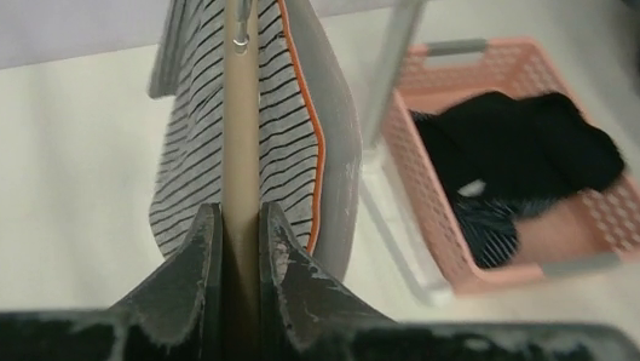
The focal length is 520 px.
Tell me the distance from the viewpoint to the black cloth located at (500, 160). It's roughly 54.0 centimetres from the lens.
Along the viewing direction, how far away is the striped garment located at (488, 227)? Roughly 55.5 centimetres from the viewpoint.
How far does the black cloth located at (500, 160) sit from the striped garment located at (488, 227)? 7.3 centimetres
